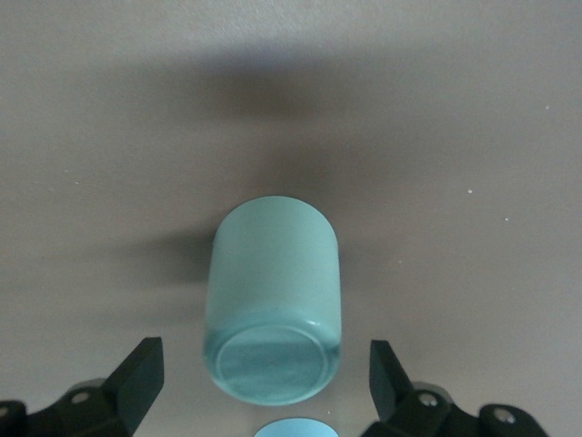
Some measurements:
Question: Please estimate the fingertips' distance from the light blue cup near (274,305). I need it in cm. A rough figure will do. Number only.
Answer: 4

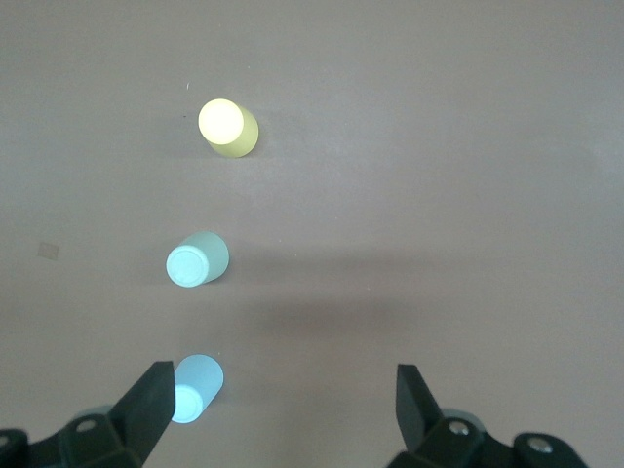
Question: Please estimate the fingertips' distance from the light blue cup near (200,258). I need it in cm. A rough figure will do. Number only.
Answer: 35

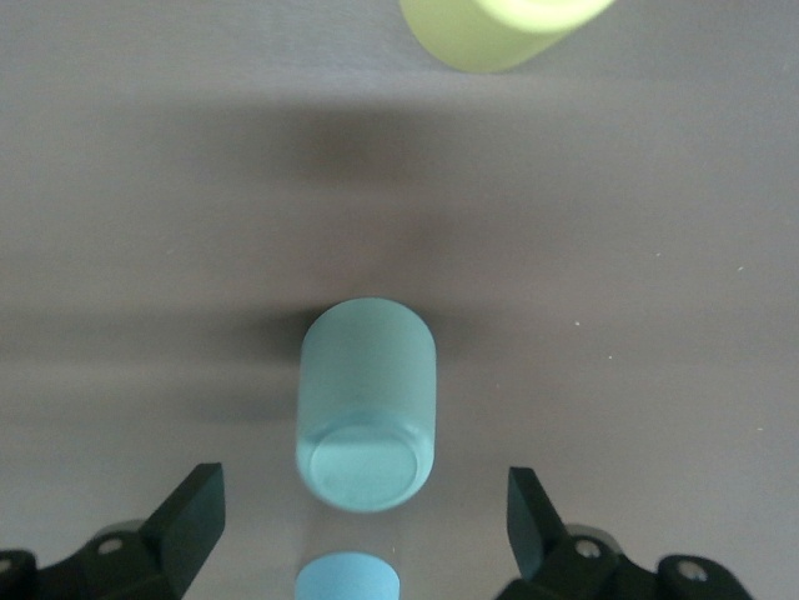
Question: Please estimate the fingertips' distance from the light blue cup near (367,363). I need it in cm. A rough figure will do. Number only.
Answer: 6

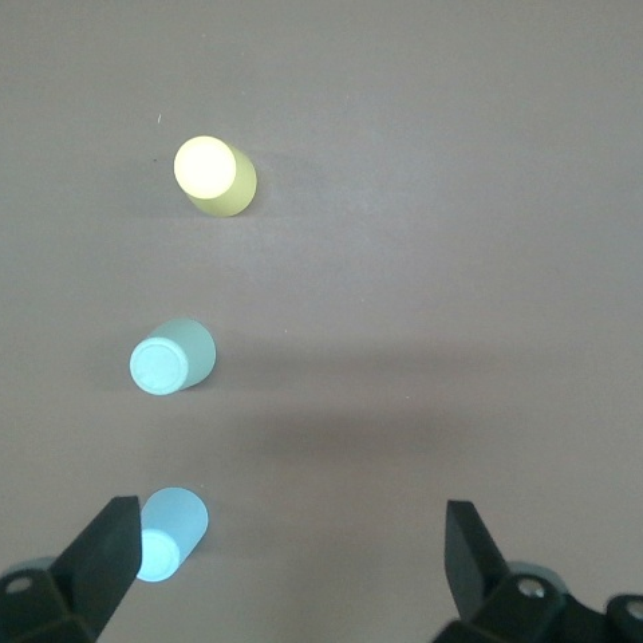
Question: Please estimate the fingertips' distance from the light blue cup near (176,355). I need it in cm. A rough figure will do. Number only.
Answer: 35

